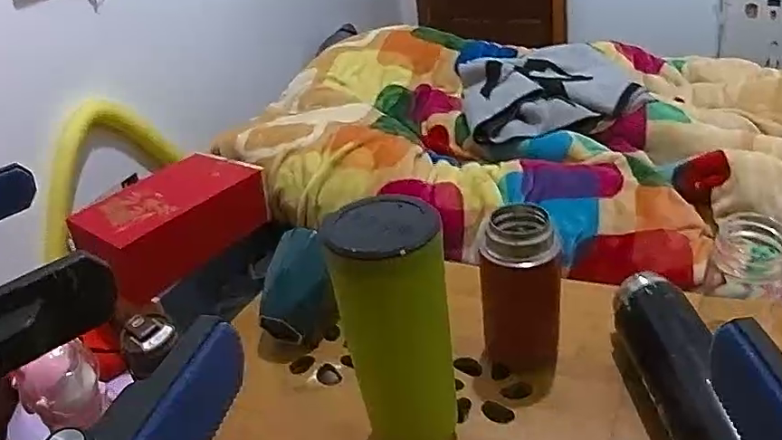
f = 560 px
- A tight bounding box around the brown bottle at pixel [519, 287] must grow to also include the black flask. Which side edge has to be pushed outward, the right or left one?
= right
- Once the photo is flipped left to right, which side of the frame holds the black flask, right or left?
= left
